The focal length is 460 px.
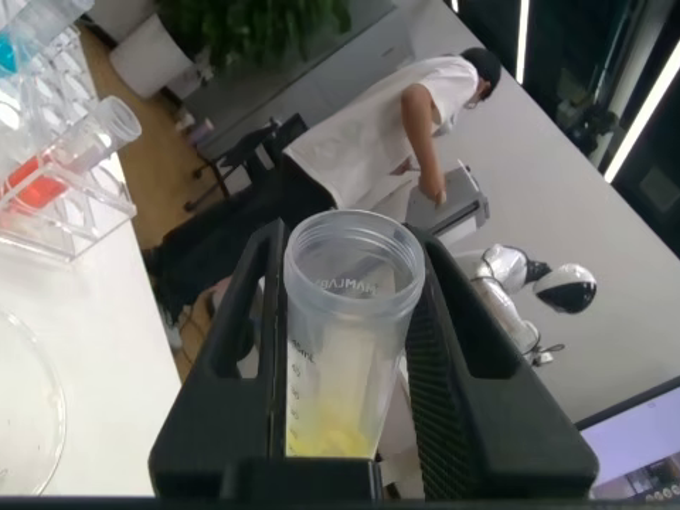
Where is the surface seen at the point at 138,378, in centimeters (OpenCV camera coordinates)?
(-16.1, 9.8, 35.2)

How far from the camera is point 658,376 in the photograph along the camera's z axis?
2.611 metres

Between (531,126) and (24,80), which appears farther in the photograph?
(531,126)

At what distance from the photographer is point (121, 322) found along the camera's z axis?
370 mm

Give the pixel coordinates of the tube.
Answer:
(339,353)

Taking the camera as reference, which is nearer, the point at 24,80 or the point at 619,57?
the point at 24,80

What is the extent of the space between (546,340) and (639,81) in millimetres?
2789

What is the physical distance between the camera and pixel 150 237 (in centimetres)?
198.3

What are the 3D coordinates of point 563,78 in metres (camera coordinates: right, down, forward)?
(2.152, -1.709, 4.612)

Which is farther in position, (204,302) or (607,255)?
(607,255)

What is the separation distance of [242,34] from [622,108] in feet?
11.748

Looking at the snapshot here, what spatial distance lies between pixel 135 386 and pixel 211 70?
3043 mm

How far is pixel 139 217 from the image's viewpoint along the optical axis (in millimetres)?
1988

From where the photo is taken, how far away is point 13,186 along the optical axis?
294 millimetres

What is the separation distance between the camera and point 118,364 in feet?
1.119

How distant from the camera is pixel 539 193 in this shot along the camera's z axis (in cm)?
306.7

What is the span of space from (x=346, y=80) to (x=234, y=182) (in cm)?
111.3

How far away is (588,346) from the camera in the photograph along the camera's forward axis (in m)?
2.742
